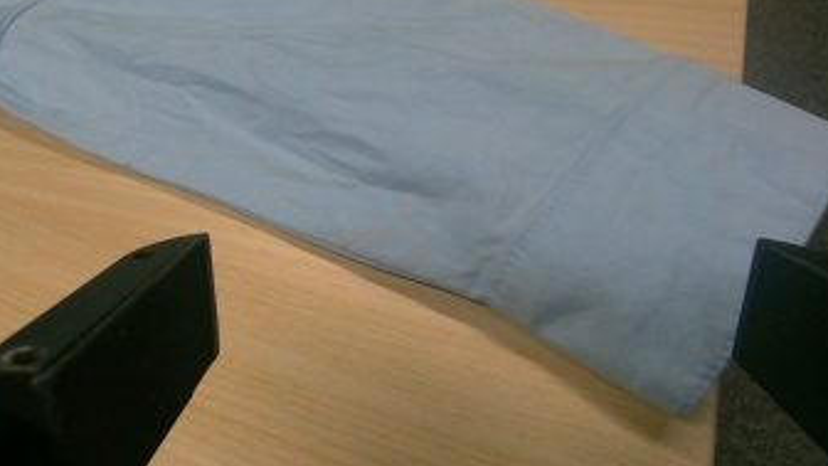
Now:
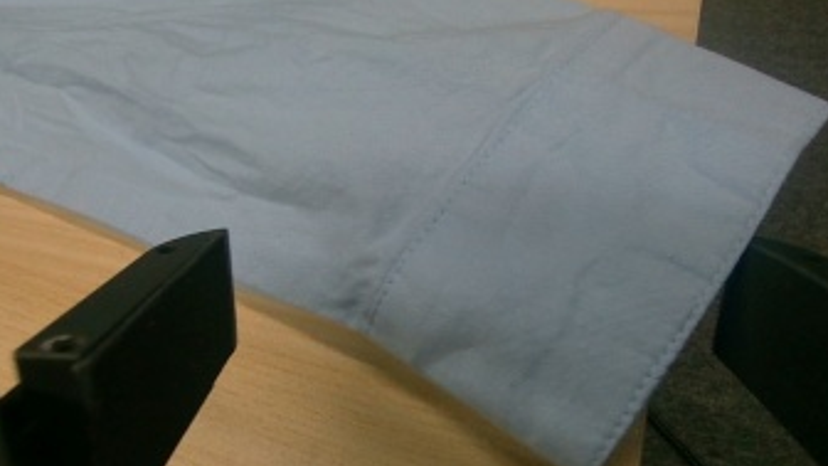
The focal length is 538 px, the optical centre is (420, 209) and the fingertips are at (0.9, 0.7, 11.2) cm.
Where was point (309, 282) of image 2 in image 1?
[434, 257]
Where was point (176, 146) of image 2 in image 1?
[298, 141]
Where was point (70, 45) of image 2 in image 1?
[190, 50]
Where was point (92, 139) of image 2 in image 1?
[212, 132]
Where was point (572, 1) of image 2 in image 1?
[642, 46]
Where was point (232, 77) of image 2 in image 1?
[355, 86]
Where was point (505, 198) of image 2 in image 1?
[611, 194]
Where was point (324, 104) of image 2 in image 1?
[443, 113]
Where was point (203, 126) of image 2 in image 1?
[332, 125]
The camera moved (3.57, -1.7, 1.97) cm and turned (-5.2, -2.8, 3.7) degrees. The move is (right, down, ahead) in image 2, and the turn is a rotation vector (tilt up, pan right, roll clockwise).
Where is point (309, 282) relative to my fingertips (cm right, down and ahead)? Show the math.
Match in image 1: (434, 257)
Lens distortion: small
With the camera's turn undone = (434, 257) rotated by (5.2, 2.8, -3.7) degrees = (462, 206)
Shift in x = 462 − 309 = 153 px
Pixels from centre = 462 − 420 = 42 px
Depth = (focal length × move right − pixels from centre × move ahead) ÷ shift = (538 × 3.57 − 42 × 1.97) ÷ 153 = (1920.66 − 82.74) ÷ 153 = 1837.92 ÷ 153 = 12.0 cm
Right of the camera = (x − centre x) × depth ÷ focal length = (309 − 420) × 12.0 ÷ 538 = -2.5 cm
Down from the camera = (y − centre y) × depth ÷ focal length = (282 − 209) × 12.0 ÷ 538 = 1.6 cm
Offset = (right, down, depth) − fingertips = (-2.5, 1.6, 12.0) − (0.9, 0.7, 11.2) = (-3.4, 0.9, 0.8) cm
Would closing now pinch that exact spot? maybe
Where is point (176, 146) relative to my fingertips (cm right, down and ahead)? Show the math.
Match in image 1: (298, 141)
Lens distortion: small
With the camera's turn undone = (298, 141) rotated by (5.2, 2.8, -3.7) degrees = (318, 99)
Shift in x = 318 − 176 = 142 px
Pixels from centre = 318 − 420 = -102 px
Depth = (focal length × move right − pixels from centre × move ahead) ÷ shift = (538 × 3.57 − (-102) × 1.97) ÷ 142 = (1920.66 − (-200.94)) ÷ 142 = 2121.6 ÷ 142 = 14.9 cm
Right of the camera = (x − centre x) × depth ÷ focal length = (176 − 420) × 14.9 ÷ 538 = -6.8 cm
Down from the camera = (y − centre y) × depth ÷ focal length = (146 − 209) × 14.9 ÷ 538 = -1.7 cm
Offset = (right, down, depth) − fingertips = (-6.8, -1.7, 14.9) − (0.9, 0.7, 11.2) = (-7.7, -2.4, 3.7) cm
Would closing now pinch that exact spot? no
